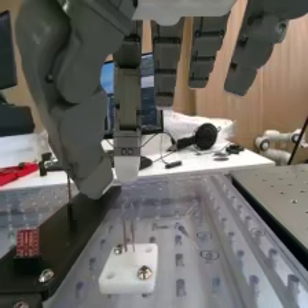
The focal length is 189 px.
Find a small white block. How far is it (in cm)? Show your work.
Pixel: (128, 270)
Edges: (103, 268), (157, 268)
Size in the image = 157 - 103 = 54 px
True size ≈ 4.1 cm
Depth = focal length × true size / size in the image = 189 × 4.1 / 54 = 14.3 cm
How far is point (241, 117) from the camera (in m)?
2.398
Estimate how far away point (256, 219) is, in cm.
19.2
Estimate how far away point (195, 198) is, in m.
0.256
